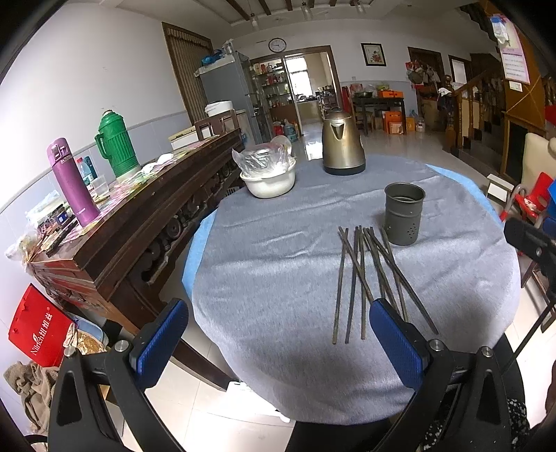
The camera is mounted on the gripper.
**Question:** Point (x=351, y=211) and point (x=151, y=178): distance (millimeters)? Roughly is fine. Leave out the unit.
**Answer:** 523

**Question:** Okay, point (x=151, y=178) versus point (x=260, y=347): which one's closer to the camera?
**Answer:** point (x=260, y=347)

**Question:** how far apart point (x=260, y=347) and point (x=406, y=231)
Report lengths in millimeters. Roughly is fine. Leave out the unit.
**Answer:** 321

